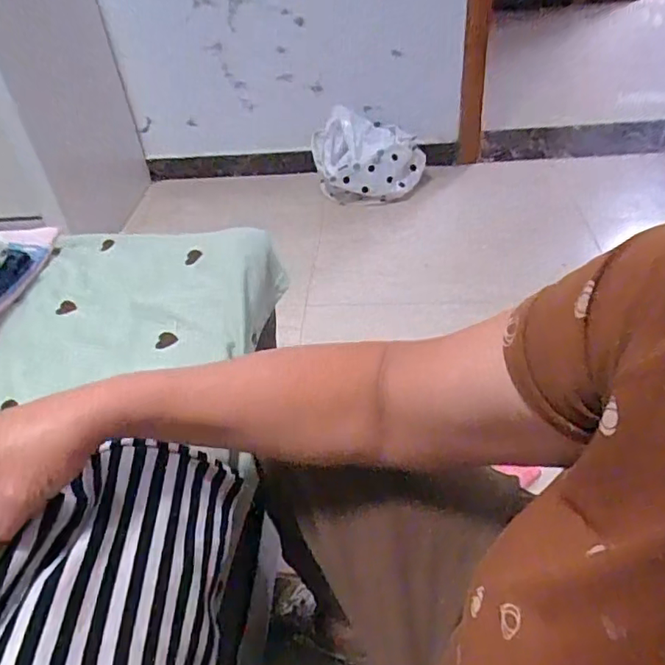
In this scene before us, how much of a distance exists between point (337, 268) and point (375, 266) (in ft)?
0.340

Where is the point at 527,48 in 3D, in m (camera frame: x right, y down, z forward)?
(0.714, -1.036, 2.062)

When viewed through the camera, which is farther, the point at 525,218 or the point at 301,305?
the point at 525,218

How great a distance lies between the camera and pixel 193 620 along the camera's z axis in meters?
0.426

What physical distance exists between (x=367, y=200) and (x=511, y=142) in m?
0.669

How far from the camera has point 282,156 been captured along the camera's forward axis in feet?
6.616

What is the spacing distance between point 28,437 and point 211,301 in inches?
12.21

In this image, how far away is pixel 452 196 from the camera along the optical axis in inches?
72.26

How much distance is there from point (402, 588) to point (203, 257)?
1.402 feet

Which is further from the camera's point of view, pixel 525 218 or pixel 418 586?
pixel 525 218

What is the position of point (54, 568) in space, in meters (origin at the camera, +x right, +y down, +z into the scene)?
(-0.186, 0.158, 0.378)

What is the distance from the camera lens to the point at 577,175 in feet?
5.974

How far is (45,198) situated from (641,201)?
1891mm

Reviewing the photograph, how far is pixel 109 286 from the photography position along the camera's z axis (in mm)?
678

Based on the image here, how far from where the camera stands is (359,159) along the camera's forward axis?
1761 mm

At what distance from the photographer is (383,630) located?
480 millimetres

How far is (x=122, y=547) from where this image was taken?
407 mm

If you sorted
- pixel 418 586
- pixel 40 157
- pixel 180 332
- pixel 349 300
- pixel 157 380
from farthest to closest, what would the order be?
pixel 40 157 → pixel 349 300 → pixel 180 332 → pixel 418 586 → pixel 157 380

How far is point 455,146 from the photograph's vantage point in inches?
77.39

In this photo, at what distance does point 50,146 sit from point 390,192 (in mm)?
1038

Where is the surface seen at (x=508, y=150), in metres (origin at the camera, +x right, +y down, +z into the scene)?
(0.637, -0.658, 2.039)

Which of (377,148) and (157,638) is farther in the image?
(377,148)

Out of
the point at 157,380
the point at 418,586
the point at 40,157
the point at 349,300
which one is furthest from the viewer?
the point at 40,157
